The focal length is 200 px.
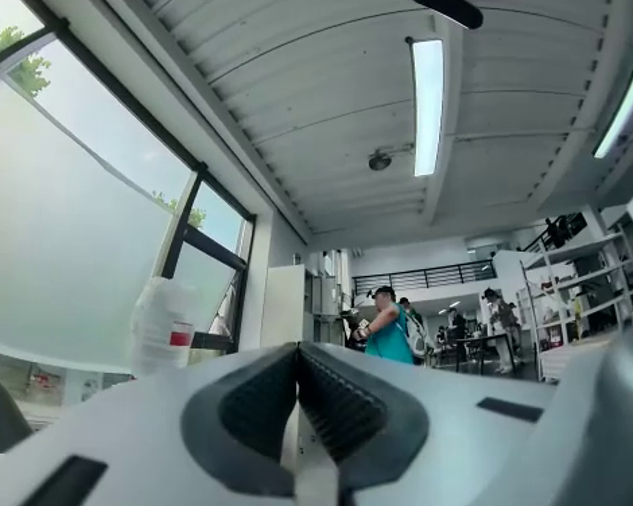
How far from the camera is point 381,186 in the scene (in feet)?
7.78

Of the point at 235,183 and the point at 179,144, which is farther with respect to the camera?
the point at 235,183

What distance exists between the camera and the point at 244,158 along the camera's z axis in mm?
1708

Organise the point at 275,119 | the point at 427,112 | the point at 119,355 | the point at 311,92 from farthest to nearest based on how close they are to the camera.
the point at 275,119 → the point at 311,92 → the point at 427,112 → the point at 119,355

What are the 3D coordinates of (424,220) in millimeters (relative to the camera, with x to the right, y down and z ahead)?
(1571, -460, 2781)

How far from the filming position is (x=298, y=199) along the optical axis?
8.512ft

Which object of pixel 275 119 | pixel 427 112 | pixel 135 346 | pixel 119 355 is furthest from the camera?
pixel 275 119

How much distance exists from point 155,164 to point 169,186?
20.2cm

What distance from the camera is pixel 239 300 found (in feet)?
6.29

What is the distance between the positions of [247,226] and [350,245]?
1.59 metres

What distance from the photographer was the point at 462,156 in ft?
6.17

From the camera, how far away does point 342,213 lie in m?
2.89

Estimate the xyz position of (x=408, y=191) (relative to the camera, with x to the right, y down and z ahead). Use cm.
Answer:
(119.1, -76.8, 245.7)

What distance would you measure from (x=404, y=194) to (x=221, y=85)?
7.743ft

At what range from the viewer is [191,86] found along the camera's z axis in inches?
40.72

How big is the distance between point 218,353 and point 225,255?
0.96m

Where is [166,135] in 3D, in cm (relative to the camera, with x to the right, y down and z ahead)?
(-119.8, -95.8, 123.0)

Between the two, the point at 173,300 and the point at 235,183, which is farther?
the point at 235,183

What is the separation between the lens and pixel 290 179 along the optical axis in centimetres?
225.6

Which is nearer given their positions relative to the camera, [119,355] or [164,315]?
[164,315]

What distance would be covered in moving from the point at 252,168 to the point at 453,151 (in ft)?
6.91

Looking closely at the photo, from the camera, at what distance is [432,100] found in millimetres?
1076

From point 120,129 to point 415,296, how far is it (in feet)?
25.52
